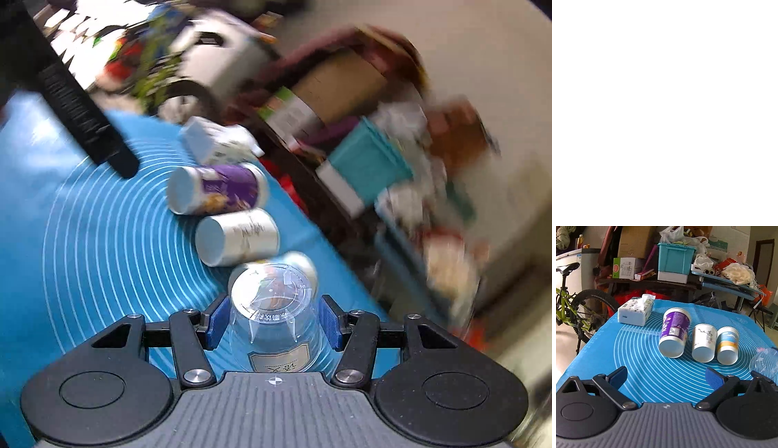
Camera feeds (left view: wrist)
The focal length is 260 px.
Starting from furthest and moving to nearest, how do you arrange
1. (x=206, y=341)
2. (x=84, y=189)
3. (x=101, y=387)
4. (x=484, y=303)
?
(x=484, y=303), (x=84, y=189), (x=206, y=341), (x=101, y=387)

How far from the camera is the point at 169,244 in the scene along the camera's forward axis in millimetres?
245

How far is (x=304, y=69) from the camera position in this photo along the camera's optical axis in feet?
3.595

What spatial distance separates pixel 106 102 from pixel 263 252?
1411mm

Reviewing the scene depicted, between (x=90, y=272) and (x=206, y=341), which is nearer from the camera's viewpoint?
(x=206, y=341)

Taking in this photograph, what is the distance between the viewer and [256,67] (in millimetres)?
1207

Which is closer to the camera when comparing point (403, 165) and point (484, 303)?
point (403, 165)

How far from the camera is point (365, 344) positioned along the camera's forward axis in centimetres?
7.3

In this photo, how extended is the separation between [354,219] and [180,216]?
3.018 ft

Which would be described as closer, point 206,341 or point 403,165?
point 206,341

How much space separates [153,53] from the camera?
77.8 centimetres

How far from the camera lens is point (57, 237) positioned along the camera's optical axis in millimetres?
147

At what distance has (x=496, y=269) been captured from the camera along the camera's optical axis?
7.830ft

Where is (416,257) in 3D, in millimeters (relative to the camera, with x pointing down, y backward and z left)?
(61, -895, -541)

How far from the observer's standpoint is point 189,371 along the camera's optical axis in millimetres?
59

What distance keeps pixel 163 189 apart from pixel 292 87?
3.724 feet

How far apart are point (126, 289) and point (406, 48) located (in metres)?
1.498

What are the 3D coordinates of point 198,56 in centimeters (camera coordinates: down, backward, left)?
(-105.5, -114.0, 44.3)

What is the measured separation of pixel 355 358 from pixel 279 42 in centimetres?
170.6

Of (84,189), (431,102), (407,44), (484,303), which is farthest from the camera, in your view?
(484,303)

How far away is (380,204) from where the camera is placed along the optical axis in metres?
0.962

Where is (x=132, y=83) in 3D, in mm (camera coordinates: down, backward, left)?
(-676, -820, 612)

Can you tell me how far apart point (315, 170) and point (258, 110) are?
0.438 metres
